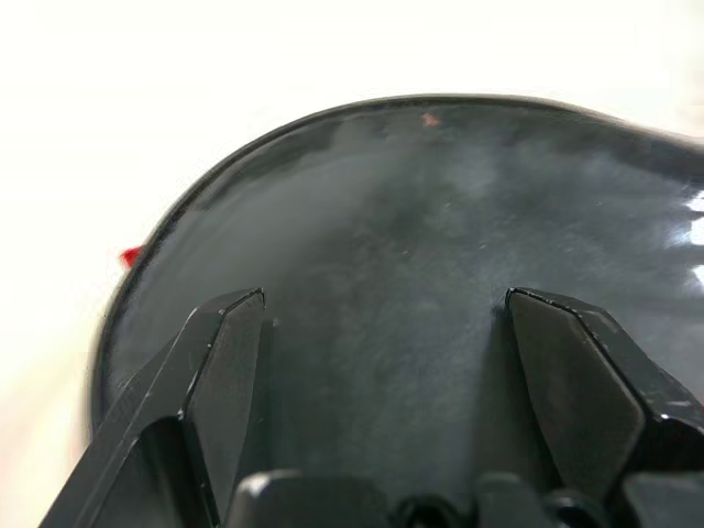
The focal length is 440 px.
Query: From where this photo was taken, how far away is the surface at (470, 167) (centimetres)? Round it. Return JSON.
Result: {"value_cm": 14}
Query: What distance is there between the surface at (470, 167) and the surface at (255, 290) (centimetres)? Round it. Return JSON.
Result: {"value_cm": 8}
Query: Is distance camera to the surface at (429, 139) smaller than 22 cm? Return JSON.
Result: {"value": true}
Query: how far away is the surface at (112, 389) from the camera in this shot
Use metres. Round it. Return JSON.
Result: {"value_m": 0.10}
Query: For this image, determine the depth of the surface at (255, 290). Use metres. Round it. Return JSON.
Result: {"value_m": 0.10}
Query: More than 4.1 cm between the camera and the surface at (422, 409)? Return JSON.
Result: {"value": true}
